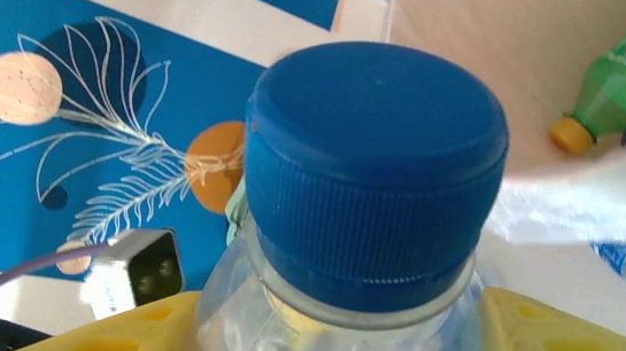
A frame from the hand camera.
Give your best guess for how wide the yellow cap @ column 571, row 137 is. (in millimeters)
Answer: 30
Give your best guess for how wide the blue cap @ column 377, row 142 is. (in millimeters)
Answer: 37
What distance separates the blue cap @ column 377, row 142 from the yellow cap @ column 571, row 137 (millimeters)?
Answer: 332
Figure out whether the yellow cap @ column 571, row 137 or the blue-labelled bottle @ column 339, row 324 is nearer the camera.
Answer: blue-labelled bottle
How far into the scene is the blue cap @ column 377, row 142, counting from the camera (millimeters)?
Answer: 61
